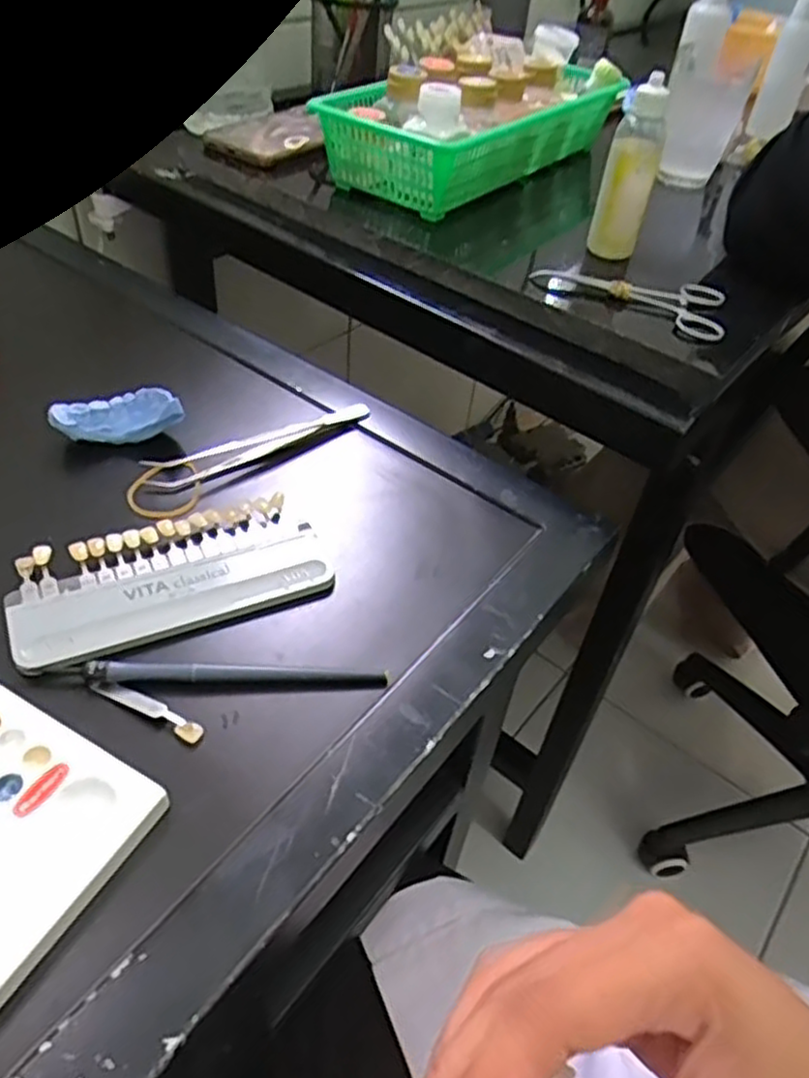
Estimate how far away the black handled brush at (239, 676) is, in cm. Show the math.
Edges: (48, 672), (388, 681)
True span across the view: about 14.9 cm
Apparent span = sqrt((388 - 48)^2 + (681 - 672)^2) = 340 px
Focal length: about 740 px
Distance from the camera = focal length * true span / apparent span = 740 * 14.9 / 340 = 32.4 cm
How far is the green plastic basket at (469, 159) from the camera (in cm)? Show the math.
Edges: (307, 111), (627, 82)
True span across the view: about 26.1 cm
Apparent span = sqrt((627 - 307)^2 + (111 - 82)^2) = 321 px
Distance from the camera = focal length * true span / apparent span = 740 * 26.1 / 321 = 60.2 cm
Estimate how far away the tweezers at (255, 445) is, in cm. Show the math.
Edges: (153, 472), (369, 414)
True span across the view: about 13.4 cm
Apparent span = sqrt((369 - 153)^2 + (472 - 414)^2) = 224 px
Distance from the camera = focal length * true span / apparent span = 740 * 13.4 / 224 = 44.3 cm
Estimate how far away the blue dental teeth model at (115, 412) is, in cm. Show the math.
Edges: (50, 426), (182, 404)
True span across the view: about 7.7 cm
Apparent span = sqrt((182 - 50)^2 + (426 - 404)^2) = 134 px
Distance from the camera = focal length * true span / apparent span = 740 * 7.7 / 134 = 42.5 cm
